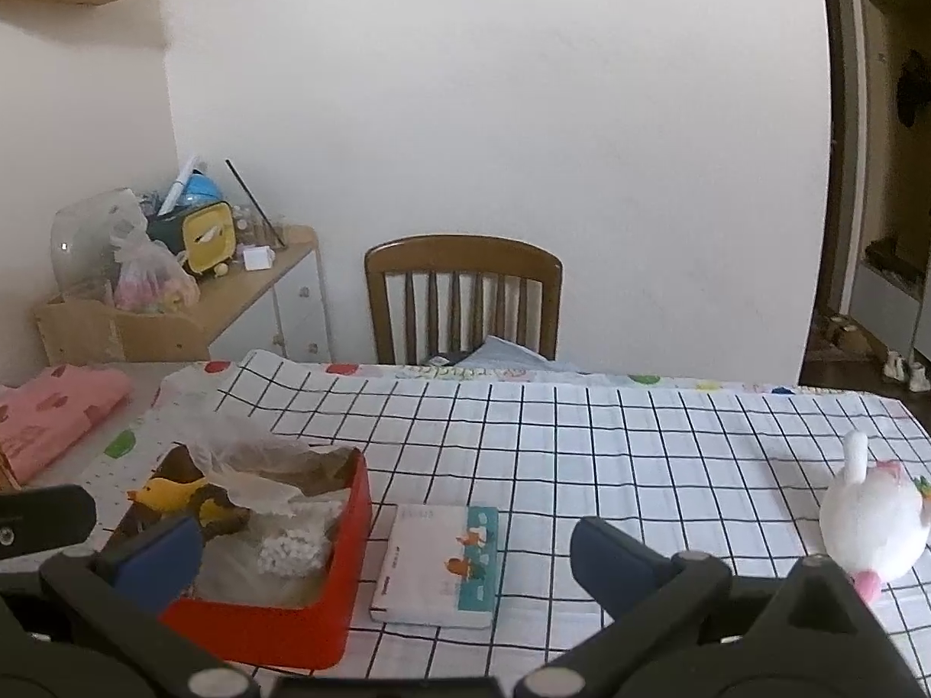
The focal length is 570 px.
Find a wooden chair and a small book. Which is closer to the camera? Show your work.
Wooden chair: pixel (463, 295), depth ≈ 130.5 cm
Small book: pixel (440, 567), depth ≈ 39.9 cm
Comparison: 39.9 < 130.5
Closer to the camera: small book
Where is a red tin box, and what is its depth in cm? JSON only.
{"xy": [318, 624], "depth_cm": 32.9}
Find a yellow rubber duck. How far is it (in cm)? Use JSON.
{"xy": [165, 494], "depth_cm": 42.8}
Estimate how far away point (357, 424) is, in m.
0.625
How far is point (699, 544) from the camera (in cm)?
40.8
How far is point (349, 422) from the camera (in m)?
0.626
